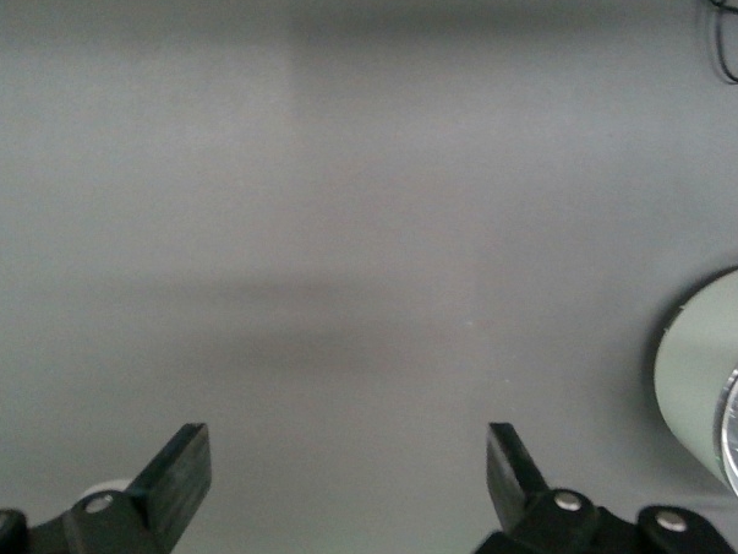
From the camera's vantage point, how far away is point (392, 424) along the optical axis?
59.7 cm

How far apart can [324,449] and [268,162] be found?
366mm

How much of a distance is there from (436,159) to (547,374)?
284 mm

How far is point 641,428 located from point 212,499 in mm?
564

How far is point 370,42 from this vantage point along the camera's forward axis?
49.2 centimetres

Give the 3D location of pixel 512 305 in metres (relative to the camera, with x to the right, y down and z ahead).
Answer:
(0.165, 0.033, 0.546)

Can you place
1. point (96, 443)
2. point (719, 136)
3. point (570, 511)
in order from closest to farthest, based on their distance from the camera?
point (570, 511), point (719, 136), point (96, 443)

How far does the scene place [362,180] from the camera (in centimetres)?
52.7

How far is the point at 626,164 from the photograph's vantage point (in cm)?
49.8

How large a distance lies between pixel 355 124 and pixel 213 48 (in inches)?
6.87

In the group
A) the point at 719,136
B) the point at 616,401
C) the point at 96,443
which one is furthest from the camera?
the point at 96,443

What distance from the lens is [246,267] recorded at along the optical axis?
0.565 m

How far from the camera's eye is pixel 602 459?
583 millimetres

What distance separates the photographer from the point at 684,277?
52.1cm

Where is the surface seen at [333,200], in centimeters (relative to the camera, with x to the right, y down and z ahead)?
(-4.0, -8.7, 53.6)

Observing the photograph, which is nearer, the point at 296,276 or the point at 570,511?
the point at 570,511

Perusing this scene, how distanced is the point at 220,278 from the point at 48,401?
0.311 meters

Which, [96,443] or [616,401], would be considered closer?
[616,401]

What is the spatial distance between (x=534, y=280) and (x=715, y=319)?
175 mm

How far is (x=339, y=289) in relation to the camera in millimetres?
560

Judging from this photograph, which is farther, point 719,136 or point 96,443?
point 96,443

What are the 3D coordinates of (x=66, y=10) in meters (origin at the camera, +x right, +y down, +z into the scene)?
(-0.331, -0.292, 0.512)

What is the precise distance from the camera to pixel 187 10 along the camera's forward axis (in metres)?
0.501
